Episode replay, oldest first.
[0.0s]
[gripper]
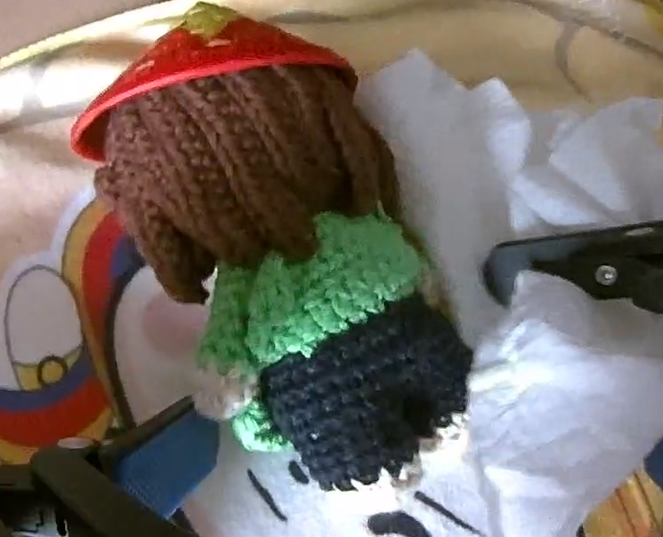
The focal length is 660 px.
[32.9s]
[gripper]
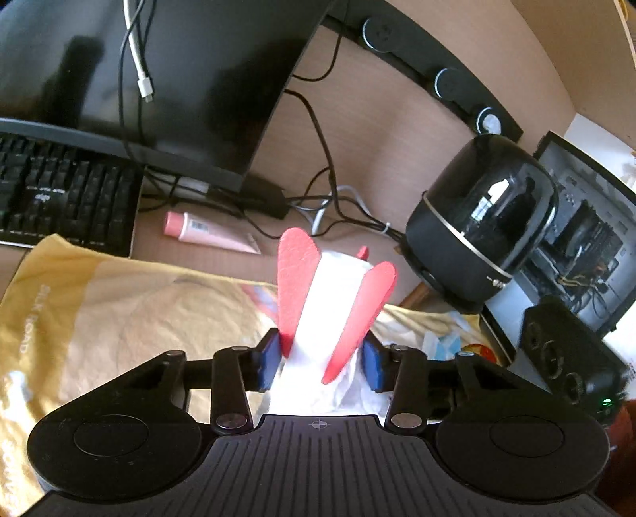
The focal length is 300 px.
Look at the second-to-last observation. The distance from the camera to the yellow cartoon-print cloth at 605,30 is 10.7 in.
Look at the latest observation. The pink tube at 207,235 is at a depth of 12.5 in.
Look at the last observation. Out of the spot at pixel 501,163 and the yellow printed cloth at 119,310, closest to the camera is the yellow printed cloth at 119,310.
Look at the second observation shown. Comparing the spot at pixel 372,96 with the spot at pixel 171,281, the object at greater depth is the spot at pixel 372,96.
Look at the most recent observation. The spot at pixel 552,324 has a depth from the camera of 5.0 in.
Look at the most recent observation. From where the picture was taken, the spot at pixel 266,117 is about 9.9 in away.
